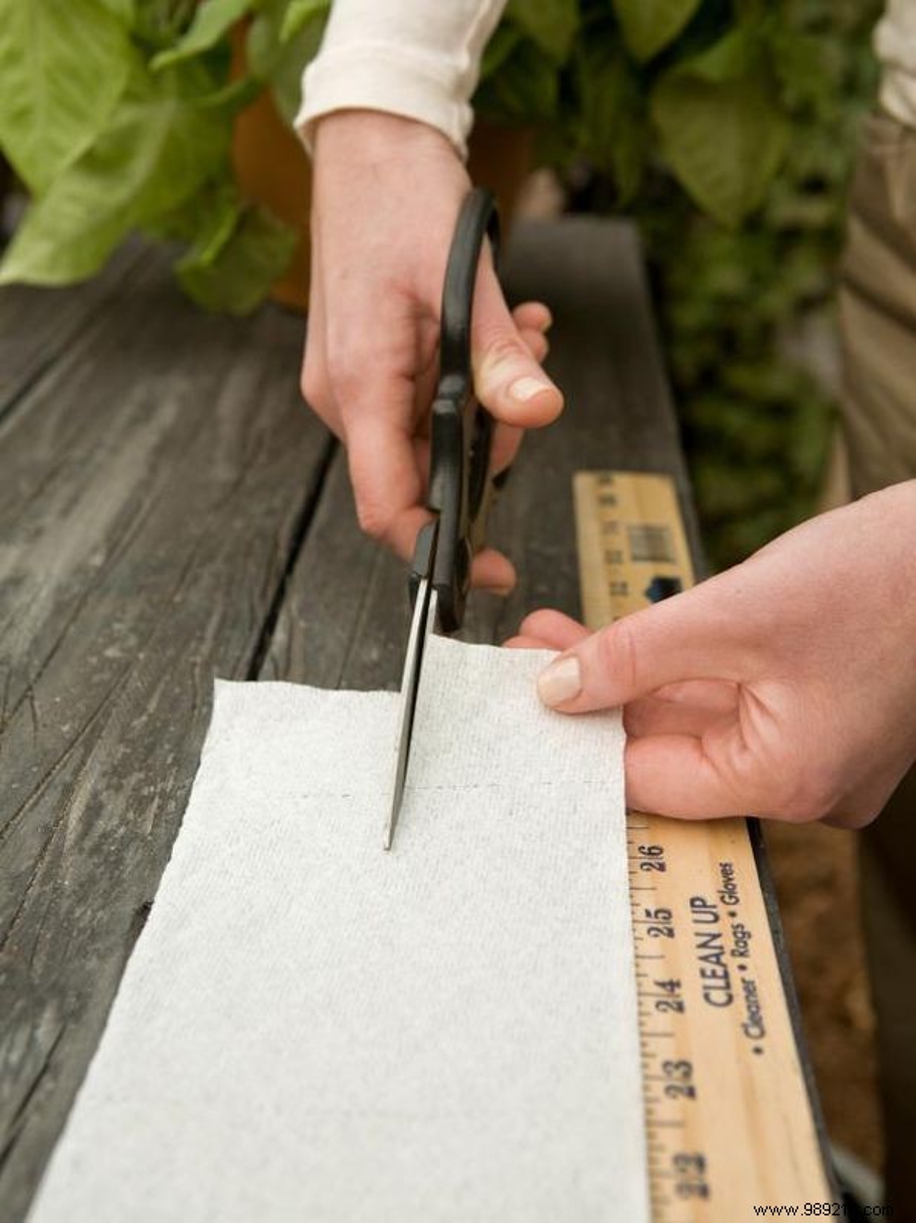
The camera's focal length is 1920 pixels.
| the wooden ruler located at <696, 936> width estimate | 1.5 inches |
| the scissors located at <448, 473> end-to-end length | 8.3 inches |
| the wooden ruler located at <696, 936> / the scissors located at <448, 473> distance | 6.5 inches |
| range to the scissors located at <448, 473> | 23.8 inches |
